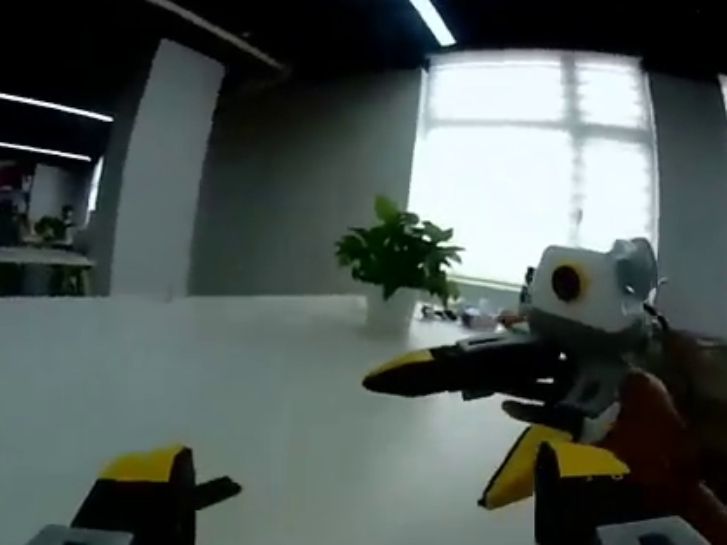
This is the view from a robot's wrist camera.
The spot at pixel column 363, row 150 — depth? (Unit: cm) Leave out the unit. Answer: 272.5
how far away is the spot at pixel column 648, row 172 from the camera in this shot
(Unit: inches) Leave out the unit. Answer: 70.6
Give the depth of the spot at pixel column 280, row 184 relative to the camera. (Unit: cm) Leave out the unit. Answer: 312.7
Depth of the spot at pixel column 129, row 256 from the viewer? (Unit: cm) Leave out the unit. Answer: 236.7
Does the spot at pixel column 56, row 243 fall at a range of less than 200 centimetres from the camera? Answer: No
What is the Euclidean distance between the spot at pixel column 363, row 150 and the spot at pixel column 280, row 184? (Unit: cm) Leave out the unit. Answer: 85.4
